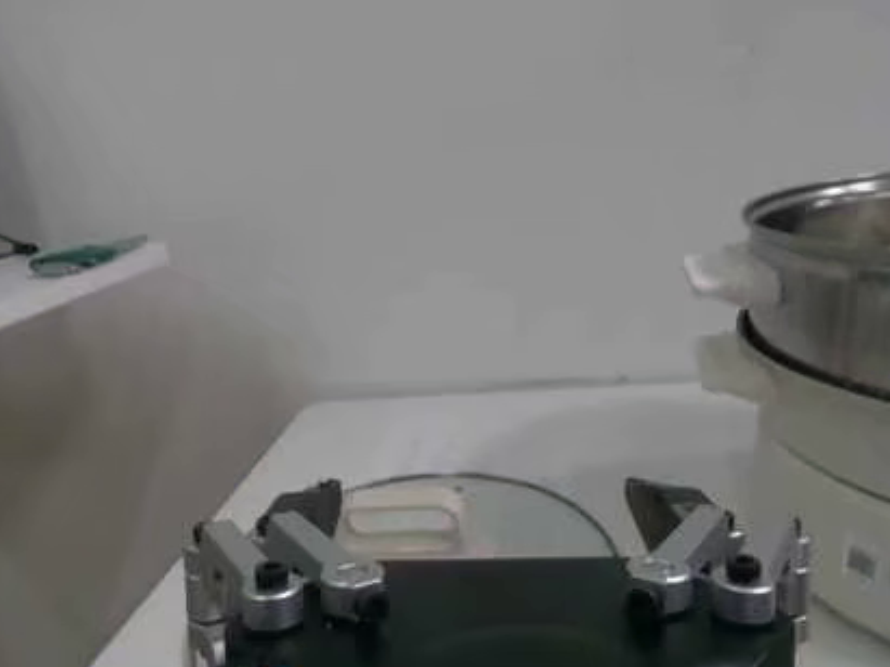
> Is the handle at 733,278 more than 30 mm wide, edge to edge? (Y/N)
Y
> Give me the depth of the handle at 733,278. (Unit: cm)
39.4
